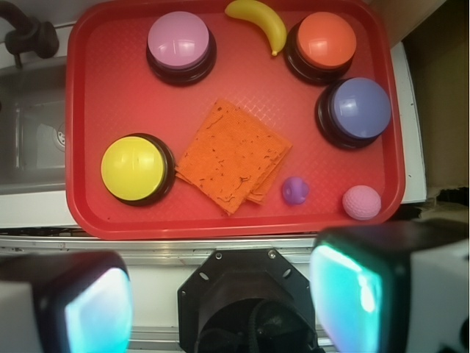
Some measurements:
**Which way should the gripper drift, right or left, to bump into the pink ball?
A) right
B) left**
A

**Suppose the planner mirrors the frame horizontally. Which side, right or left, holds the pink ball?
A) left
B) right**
A

